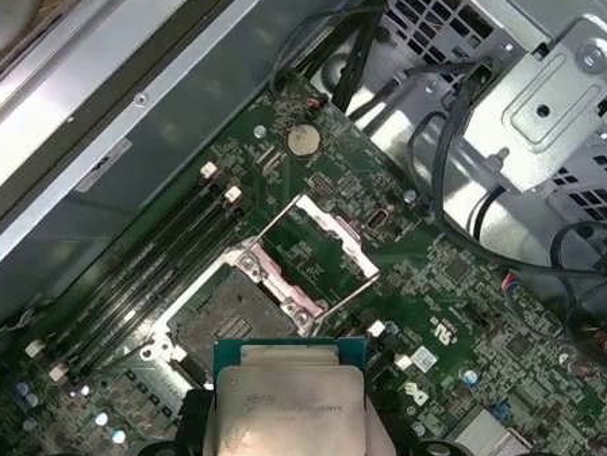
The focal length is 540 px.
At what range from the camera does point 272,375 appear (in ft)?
0.515

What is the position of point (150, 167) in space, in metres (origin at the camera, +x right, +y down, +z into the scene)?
(-0.080, -0.032, 0.275)

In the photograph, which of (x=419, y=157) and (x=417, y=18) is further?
(x=419, y=157)

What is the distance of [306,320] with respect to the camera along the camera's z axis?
323 millimetres

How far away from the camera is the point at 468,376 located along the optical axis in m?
0.328

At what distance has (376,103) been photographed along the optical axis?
13.86 inches

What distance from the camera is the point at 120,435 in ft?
1.033

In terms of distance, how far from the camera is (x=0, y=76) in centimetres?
34.6

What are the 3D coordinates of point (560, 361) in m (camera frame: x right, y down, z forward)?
(0.155, 0.081, 0.340)

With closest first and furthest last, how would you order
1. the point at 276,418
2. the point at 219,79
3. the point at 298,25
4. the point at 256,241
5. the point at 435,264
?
the point at 276,418 → the point at 219,79 → the point at 298,25 → the point at 256,241 → the point at 435,264

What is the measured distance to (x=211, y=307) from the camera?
32.4 cm

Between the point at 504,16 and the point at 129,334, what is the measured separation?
0.270 metres

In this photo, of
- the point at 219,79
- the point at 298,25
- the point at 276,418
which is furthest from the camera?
the point at 298,25

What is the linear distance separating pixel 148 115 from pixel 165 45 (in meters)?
0.025

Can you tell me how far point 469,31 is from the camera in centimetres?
28.4

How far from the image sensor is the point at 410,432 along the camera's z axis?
0.131 metres

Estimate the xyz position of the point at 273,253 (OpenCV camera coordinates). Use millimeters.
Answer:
(-19, 16, 330)

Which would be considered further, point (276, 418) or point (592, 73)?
point (592, 73)

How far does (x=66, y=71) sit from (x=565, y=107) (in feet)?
0.991

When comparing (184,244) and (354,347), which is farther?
(184,244)

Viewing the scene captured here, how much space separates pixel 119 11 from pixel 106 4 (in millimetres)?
11

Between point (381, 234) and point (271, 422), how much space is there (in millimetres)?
196

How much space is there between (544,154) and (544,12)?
0.226 feet
